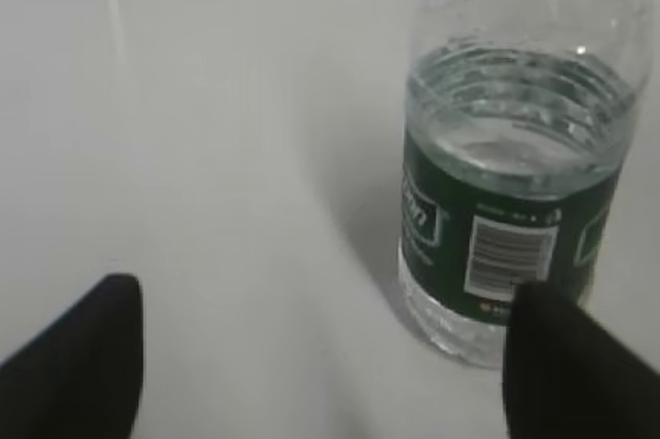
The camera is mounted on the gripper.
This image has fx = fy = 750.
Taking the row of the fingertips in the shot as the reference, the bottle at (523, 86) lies above it.
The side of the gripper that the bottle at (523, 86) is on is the right.
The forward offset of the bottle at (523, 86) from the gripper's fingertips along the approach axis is 7.5 centimeters.
